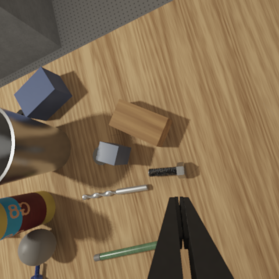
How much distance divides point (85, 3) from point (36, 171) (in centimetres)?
148.9

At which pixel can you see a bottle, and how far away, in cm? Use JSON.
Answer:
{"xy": [9, 216], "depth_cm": 24.4}

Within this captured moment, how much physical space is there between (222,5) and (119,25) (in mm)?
1206

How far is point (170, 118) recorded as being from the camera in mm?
250

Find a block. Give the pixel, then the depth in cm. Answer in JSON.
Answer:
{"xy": [113, 153], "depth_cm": 23.7}

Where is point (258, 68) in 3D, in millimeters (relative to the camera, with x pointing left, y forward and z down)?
(-126, 217, -76)

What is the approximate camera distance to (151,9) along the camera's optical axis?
1224 mm

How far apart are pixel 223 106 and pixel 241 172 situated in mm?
74

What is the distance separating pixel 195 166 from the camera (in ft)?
0.770

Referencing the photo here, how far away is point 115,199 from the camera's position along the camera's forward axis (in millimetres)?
270

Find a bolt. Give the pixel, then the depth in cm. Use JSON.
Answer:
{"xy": [170, 171], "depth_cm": 23.4}

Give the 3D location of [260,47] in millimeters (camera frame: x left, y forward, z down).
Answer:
(-129, 218, -98)

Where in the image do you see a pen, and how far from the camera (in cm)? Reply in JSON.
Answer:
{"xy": [125, 251], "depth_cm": 25.1}

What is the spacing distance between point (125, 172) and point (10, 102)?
227mm

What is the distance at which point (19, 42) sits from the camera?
4.373 feet

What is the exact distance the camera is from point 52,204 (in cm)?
30.0

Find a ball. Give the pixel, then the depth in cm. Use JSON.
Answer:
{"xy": [36, 247], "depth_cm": 26.5}

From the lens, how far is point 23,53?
143.4 cm

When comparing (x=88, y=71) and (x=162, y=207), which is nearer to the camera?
(x=162, y=207)

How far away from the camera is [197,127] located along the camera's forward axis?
23.7cm

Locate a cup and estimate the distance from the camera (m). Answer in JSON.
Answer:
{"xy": [27, 149], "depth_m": 0.227}
